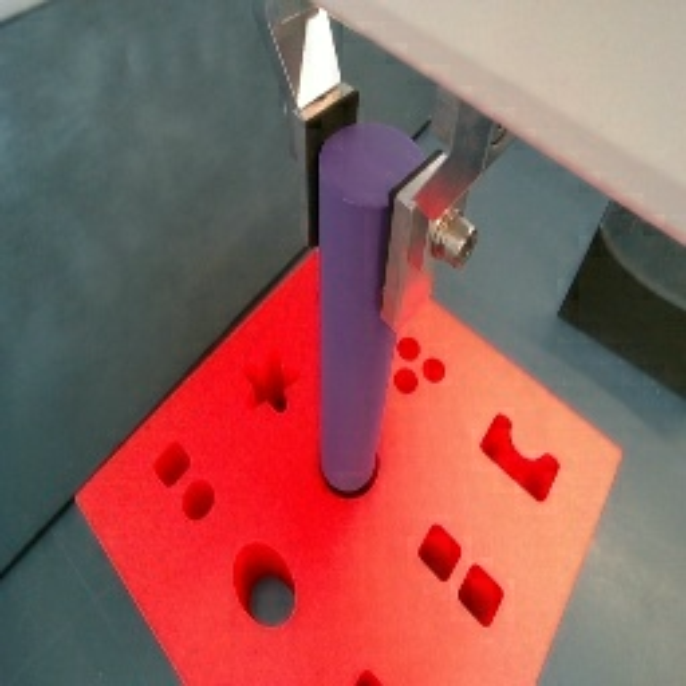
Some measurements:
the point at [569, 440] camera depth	0.25 m.
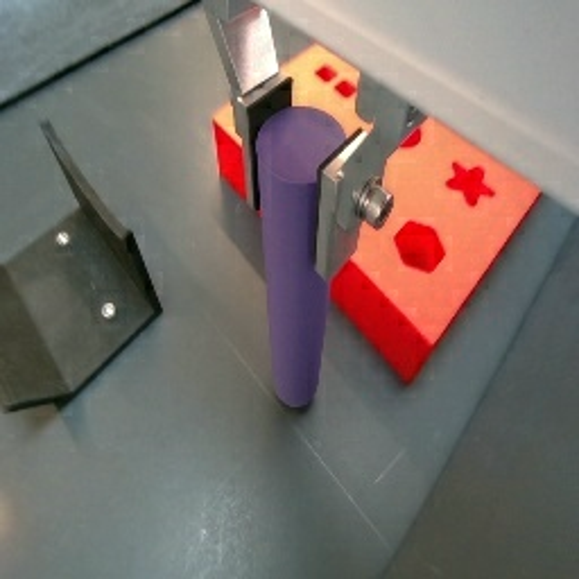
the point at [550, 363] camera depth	0.23 m.
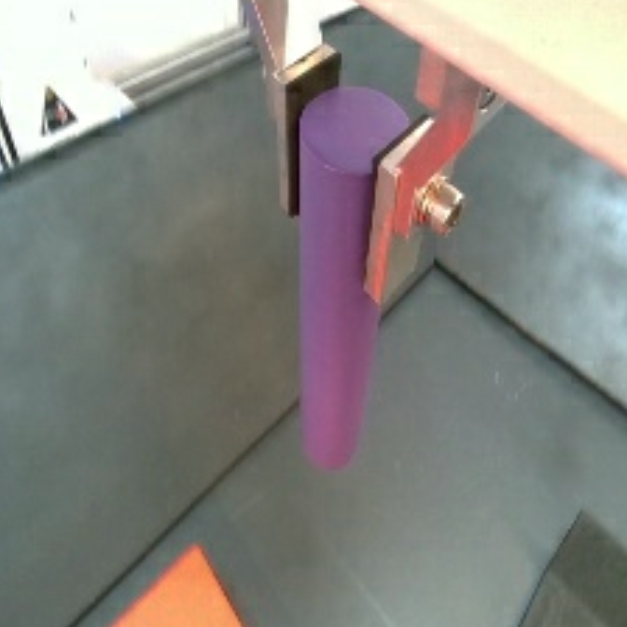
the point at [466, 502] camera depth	0.34 m.
